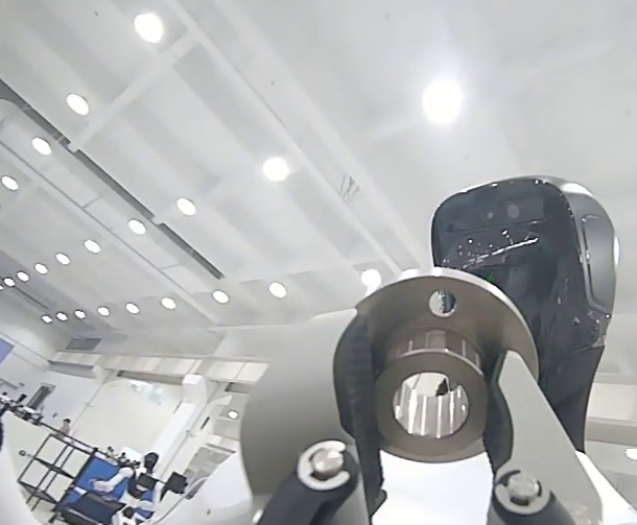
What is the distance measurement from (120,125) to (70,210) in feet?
7.04

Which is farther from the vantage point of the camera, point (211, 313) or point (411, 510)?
point (211, 313)

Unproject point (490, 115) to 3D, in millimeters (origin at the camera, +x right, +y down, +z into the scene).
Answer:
(1586, -1378, 4744)

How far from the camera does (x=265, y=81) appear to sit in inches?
219.55

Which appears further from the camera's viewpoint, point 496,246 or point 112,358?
point 112,358

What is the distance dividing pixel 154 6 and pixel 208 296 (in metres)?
4.32

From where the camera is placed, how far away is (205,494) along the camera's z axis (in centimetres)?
52.2

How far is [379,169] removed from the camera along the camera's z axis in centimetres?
566.5

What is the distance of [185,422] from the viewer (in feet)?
25.24

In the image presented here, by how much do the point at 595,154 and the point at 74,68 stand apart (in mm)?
5731

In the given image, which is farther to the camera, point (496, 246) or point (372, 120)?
point (372, 120)

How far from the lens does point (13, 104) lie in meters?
7.46

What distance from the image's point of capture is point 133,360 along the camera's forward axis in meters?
8.44

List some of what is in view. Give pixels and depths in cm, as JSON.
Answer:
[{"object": "flanged metal hub", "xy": [461, 309], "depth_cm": 12.6}]

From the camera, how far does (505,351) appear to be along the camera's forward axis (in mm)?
125

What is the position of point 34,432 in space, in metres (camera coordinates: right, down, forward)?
(-3.450, 2.064, 6.437)

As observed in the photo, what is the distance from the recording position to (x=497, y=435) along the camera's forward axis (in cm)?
10.1

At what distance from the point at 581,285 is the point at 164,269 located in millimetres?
8534
